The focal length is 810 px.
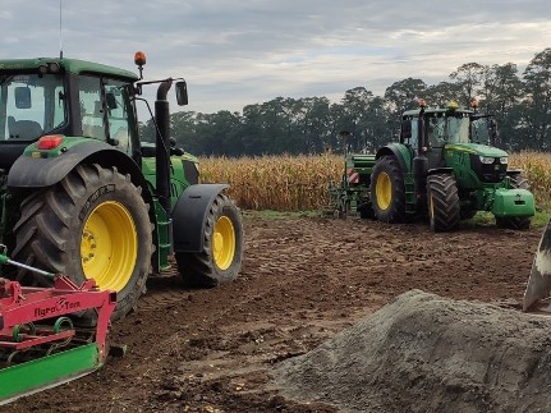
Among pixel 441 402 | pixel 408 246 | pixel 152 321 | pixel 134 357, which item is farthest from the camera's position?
pixel 408 246

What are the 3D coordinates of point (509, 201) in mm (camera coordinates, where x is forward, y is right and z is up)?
(13074, 3813, 83)

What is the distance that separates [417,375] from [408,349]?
263mm

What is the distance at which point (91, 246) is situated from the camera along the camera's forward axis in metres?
6.37

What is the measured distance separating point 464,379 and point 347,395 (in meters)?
0.72

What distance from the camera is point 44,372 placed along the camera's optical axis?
15.2 feet

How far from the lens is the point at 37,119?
6.88 m

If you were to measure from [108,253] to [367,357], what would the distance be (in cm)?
258

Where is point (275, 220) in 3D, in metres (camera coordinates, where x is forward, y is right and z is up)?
(16.76, 0.00, -0.29)

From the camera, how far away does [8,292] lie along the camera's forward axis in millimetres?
4756

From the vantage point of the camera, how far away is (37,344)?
188 inches

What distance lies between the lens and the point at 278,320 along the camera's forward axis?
683 centimetres

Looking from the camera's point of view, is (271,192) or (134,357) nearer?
(134,357)

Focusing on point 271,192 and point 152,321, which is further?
point 271,192

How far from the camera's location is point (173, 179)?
26.7 feet

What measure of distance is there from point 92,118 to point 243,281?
265 cm

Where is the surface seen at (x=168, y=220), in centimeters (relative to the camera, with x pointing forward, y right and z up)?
(763, -101, -13)

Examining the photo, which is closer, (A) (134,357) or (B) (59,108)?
(A) (134,357)

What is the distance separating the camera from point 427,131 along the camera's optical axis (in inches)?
549

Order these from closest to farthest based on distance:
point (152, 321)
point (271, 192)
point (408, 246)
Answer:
point (152, 321), point (408, 246), point (271, 192)

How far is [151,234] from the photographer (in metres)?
6.83

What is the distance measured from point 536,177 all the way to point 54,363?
54.2 ft

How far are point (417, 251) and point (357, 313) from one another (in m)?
4.47
